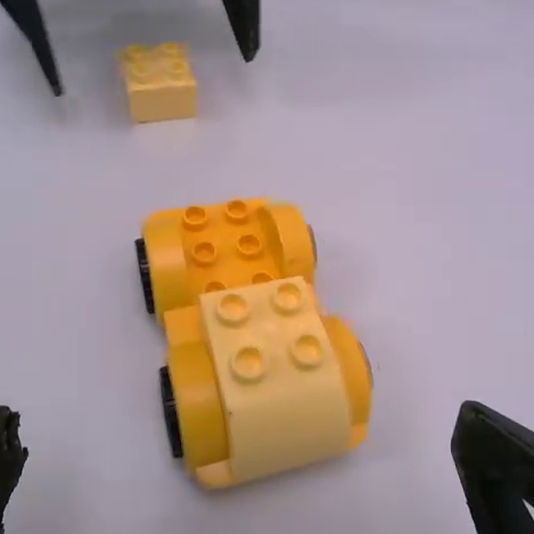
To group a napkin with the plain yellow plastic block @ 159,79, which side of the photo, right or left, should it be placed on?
left
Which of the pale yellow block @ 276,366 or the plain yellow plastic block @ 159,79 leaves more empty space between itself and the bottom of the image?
the plain yellow plastic block
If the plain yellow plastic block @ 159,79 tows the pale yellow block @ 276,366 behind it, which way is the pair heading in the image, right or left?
left
